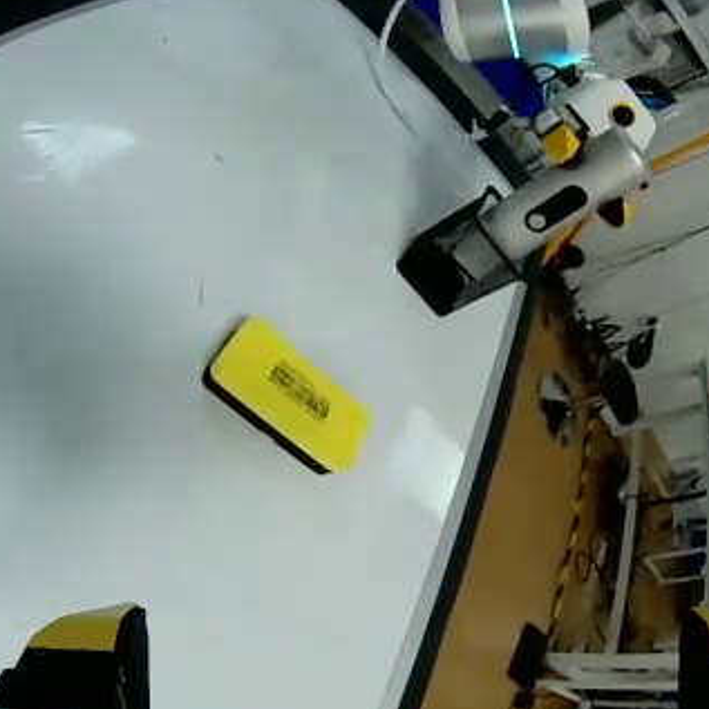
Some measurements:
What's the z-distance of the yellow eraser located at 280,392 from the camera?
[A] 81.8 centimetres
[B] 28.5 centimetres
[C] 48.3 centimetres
B
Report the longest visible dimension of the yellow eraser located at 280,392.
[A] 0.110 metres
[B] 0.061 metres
A
